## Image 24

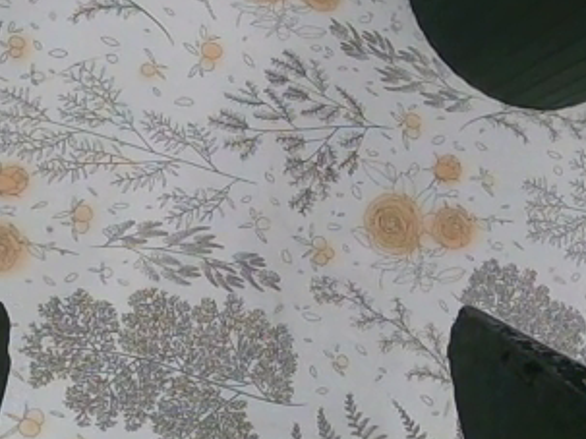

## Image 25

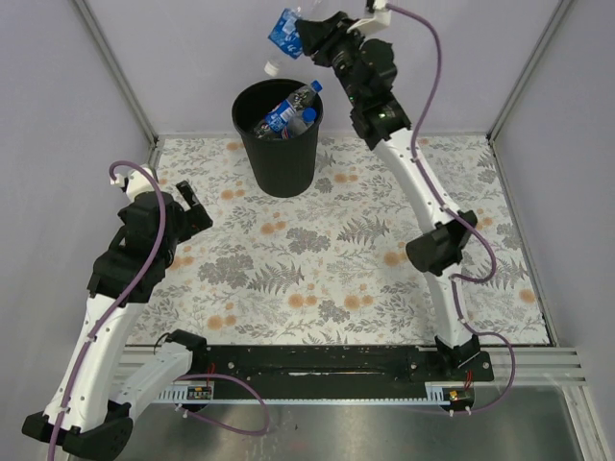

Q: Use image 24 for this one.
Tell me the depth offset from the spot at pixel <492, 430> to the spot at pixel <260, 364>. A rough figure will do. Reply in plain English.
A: Along the optical axis, the spot at pixel <260, 364> lies beyond the spot at pixel <492, 430> by 12 inches.
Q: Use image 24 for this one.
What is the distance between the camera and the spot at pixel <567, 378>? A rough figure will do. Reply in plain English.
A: The z-distance from the camera to the spot at pixel <567, 378> is 4 inches.
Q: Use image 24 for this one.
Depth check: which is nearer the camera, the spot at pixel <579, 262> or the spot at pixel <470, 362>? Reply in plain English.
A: Depth-wise, of the spot at pixel <579, 262> and the spot at pixel <470, 362>, the nearer is the spot at pixel <470, 362>.
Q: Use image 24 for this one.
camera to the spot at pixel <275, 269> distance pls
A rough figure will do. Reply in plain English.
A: Relative to the camera, the spot at pixel <275, 269> sits at a depth of 18 inches.
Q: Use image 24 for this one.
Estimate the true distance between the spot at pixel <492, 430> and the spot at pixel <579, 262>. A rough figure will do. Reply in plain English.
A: The segment joining the spot at pixel <492, 430> and the spot at pixel <579, 262> has a length of 17 inches.
